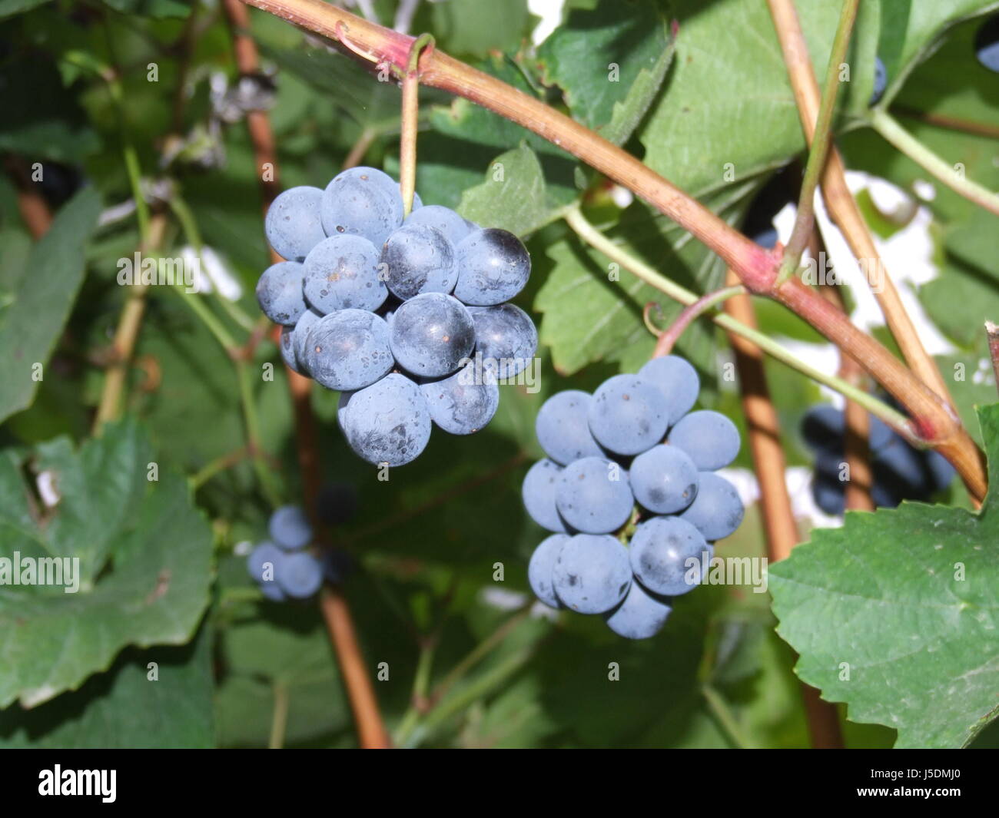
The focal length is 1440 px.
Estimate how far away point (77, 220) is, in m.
0.341
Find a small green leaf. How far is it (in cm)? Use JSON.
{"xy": [510, 195], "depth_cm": 24.8}
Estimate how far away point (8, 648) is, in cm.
30.2
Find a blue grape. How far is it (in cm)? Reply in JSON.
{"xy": [388, 422], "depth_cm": 22.1}
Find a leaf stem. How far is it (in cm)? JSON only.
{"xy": [730, 322], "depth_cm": 25.1}
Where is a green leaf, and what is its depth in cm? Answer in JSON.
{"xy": [620, 296], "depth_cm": 28.7}
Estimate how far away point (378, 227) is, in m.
0.226
